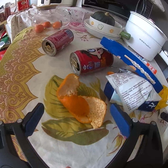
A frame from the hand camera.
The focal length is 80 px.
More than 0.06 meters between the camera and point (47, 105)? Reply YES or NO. YES.
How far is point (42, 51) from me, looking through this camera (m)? About 0.190 meters.
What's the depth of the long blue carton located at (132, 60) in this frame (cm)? About 12.2 centimeters.
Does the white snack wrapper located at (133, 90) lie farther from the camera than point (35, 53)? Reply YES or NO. NO.
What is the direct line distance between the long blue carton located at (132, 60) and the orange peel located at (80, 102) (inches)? About 4.6 inches.
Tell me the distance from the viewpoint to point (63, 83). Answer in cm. About 11.3 centimeters.
